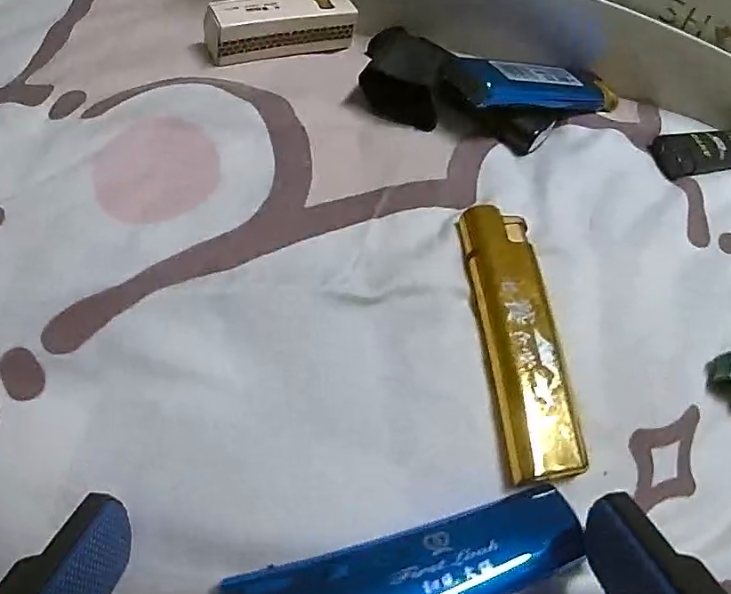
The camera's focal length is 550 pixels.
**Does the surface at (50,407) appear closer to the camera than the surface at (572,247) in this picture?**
Yes.

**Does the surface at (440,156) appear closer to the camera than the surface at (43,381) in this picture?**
No.

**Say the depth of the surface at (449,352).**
5 inches.

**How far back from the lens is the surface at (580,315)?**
6 inches.

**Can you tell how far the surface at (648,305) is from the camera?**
6 inches.

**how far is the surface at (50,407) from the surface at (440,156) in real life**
6 inches.

